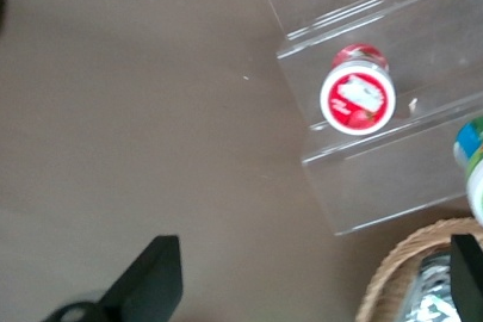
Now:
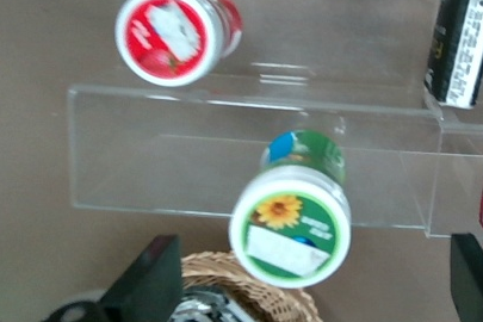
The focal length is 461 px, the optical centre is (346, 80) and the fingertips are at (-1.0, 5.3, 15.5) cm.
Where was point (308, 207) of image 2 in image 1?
out of view
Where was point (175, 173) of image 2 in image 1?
[396, 186]
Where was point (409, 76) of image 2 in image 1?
out of view
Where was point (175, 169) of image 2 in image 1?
[395, 184]
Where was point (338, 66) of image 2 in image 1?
[469, 55]
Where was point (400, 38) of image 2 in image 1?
out of view
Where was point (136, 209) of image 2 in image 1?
[376, 220]
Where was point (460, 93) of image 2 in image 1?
out of view
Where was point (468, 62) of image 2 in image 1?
out of view
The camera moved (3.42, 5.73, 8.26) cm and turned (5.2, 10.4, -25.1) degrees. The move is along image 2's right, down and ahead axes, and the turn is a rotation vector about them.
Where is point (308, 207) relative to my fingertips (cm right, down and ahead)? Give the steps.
Same point in image 1: out of view, so can't triangulate
Depth by eye ~ 20.6 cm
Right of the camera = (x - centre x) * depth / focal length = (308 - 346) * 20.6 / 461 = -1.7 cm
Down from the camera = (y - centre y) * depth / focal length = (207 - 80) * 20.6 / 461 = 5.7 cm
Offset = (right, down, depth) - fingertips = (-1.7, 5.7, 20.6) - (-1.0, 5.3, 15.5) = (-0.7, 0.4, 5.1) cm
Is that point where the fingertips would close? no
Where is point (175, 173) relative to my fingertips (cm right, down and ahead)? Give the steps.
Same point in image 1: (396, 186)
Lens distortion: small
Corrected for the turn = (396, 186) rotated by (-5.2, -10.4, 25.1) degrees = (254, 224)
Shift in x = 254 - 175 = 79 px
Pixels from centre = 254 - 346 = -92 px
Depth = (focal length * move right - pixels from centre * move ahead) / shift = (461 * 3.42 - (-92) * 8.26) / 79 = (1576.62 - (-759.92)) / 79 = 2336.54 / 79 = 29.6 cm
Right of the camera = (x - centre x) * depth / focal length = (175 - 346) * 29.6 / 461 = -11.0 cm
Down from the camera = (y - centre y) * depth / focal length = (173 - 80) * 29.6 / 461 = 6.0 cm
Offset = (right, down, depth) - fingertips = (-11.0, 6.0, 29.6) - (-1.0, 5.3, 15.5) = (-10.0, 0.7, 14.1) cm
Is that point where the fingertips would close? no
